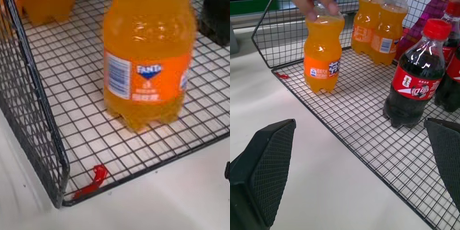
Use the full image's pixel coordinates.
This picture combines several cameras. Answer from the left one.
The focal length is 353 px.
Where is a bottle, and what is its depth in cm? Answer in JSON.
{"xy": [146, 63], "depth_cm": 22.3}
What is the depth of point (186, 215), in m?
0.227
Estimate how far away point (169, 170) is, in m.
0.252
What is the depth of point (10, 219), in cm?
23.0
